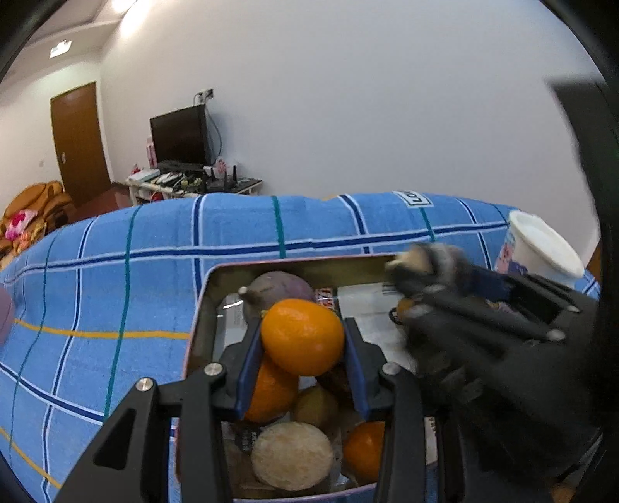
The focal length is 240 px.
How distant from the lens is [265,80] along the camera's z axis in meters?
1.026

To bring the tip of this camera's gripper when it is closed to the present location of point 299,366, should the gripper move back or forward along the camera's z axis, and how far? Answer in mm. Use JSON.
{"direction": "back", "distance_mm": 37}

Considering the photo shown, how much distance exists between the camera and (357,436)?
0.303 ft

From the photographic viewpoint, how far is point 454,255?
10.4 centimetres

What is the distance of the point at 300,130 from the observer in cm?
112.7

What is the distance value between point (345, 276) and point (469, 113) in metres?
1.036

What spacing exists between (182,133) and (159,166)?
0.536m

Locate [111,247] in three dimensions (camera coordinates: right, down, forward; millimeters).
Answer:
(-201, -18, 188)

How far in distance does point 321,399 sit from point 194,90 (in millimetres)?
1969

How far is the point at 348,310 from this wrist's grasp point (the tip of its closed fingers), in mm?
70

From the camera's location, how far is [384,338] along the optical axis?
17.1 centimetres

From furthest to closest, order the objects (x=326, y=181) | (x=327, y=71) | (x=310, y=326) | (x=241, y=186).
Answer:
(x=241, y=186)
(x=326, y=181)
(x=327, y=71)
(x=310, y=326)

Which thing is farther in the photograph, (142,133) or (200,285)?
(142,133)

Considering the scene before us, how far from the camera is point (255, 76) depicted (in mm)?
1036

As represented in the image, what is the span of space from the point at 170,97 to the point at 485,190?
2317 millimetres

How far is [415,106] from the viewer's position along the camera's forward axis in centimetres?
77.5

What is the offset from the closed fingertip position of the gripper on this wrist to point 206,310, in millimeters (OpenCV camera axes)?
(-64, -5, 15)

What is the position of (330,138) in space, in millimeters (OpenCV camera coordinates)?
(138, -641, 1073)

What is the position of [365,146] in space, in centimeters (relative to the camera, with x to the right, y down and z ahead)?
(29.8, -56.9, 100.9)

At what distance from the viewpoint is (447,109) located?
70.0cm

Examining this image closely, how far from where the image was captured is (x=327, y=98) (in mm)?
952

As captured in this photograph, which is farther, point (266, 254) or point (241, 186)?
point (241, 186)

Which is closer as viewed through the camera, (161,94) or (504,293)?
(504,293)

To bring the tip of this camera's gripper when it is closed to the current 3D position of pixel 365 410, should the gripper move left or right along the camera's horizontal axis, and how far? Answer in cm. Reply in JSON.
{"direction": "right", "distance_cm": 2.0}

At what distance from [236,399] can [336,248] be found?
163 mm

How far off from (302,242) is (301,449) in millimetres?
163

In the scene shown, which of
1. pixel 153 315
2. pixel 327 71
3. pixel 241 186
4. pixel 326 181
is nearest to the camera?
pixel 153 315
